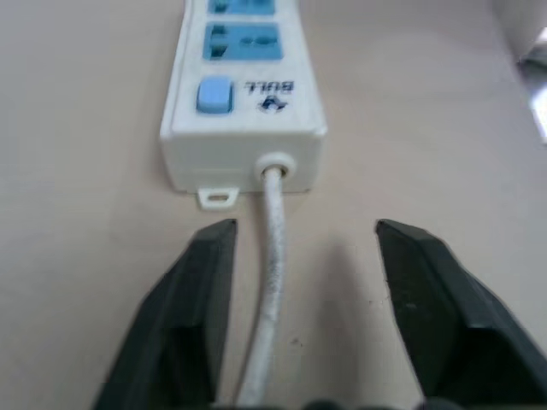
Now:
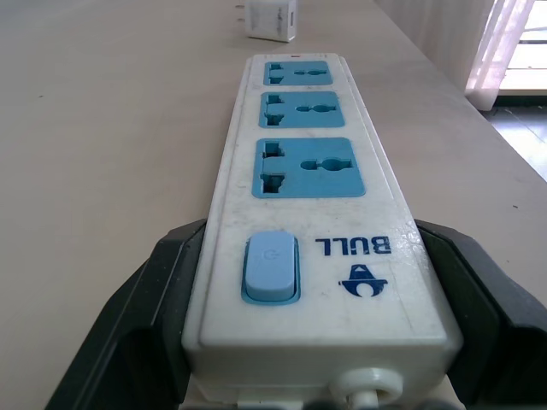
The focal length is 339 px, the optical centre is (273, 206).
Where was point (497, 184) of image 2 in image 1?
[481, 98]
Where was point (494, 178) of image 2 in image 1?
[481, 94]
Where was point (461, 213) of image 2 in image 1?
[445, 111]
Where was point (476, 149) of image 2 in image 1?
[478, 73]
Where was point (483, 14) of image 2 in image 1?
out of view
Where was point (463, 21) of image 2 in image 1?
out of view
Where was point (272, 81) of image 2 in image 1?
out of view
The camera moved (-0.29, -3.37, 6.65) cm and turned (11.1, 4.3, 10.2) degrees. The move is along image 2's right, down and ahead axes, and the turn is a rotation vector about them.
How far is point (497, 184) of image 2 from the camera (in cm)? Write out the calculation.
Match in image 1: (481, 98)
Lens distortion: small
Corrected for the turn = (481, 98) rotated by (-11.1, -4.3, -10.2) degrees = (424, 140)
Disparity in x = 424 - 497 = -73 px
Pixels from centre = 424 - 273 = 151 px
Depth = (focal length × move right - pixels from centre × move ahead) / disparity = (339 × (-0.29) - 151 × 6.65) / (-73) = (-98.31 - 1004.15) / (-73) = -1102.46 / (-73) = 15.1 cm
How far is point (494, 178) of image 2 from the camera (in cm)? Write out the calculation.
Match in image 1: (481, 94)
Lens distortion: small
Corrected for the turn = (481, 94) rotated by (-11.1, -4.3, -10.2) degrees = (423, 137)
Disparity in x = 423 - 494 = -71 px
Pixels from centre = 423 - 273 = 150 px
Depth = (focal length × move right - pixels from centre × move ahead) / disparity = (339 × (-0.29) - 150 × 6.65) / (-71) = (-98.31 - 997.5) / (-71) = -1095.81 / (-71) = 15.4 cm
